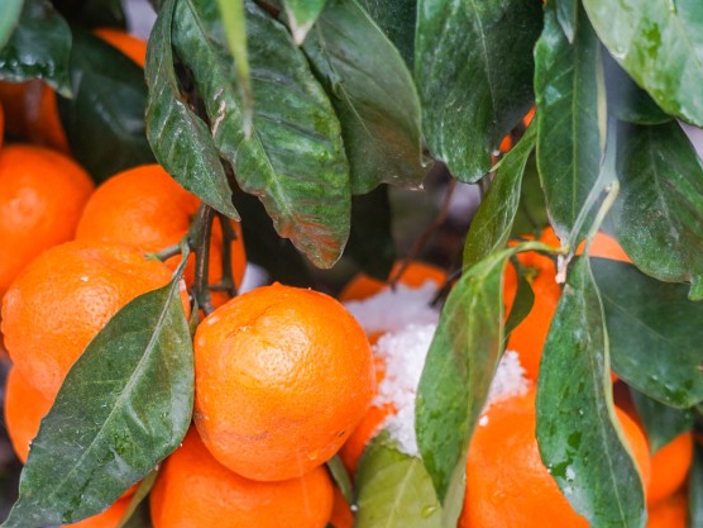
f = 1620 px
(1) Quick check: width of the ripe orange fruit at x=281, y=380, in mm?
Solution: ~60 mm
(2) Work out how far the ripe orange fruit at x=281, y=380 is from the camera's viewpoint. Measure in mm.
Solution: ~487 mm
